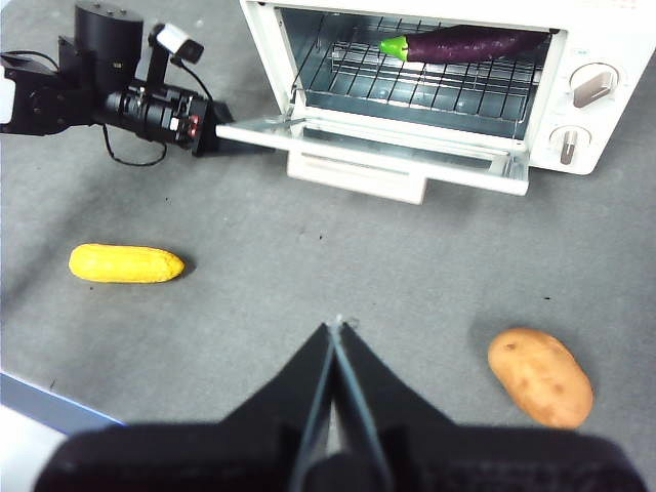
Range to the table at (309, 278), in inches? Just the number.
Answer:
20.3
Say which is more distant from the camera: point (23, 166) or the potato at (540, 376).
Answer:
point (23, 166)
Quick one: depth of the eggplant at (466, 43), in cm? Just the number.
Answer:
50.2
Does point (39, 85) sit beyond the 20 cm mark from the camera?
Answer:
Yes.
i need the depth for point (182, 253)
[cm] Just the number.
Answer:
55.5
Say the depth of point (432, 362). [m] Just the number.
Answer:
0.453
